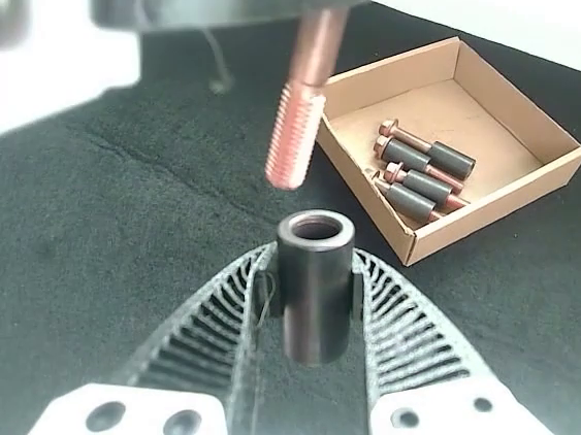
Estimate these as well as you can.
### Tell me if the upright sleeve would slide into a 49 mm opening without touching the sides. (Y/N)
Y

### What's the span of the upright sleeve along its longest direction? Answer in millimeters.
44

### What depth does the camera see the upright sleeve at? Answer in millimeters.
121

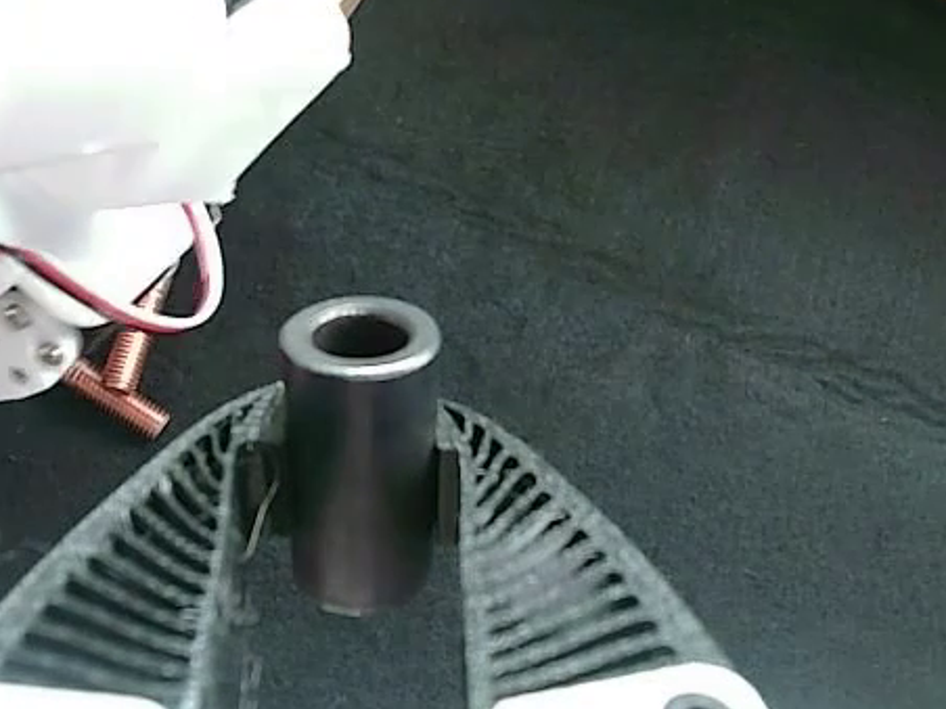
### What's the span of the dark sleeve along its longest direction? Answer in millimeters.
43

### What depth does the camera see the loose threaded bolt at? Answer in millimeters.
284

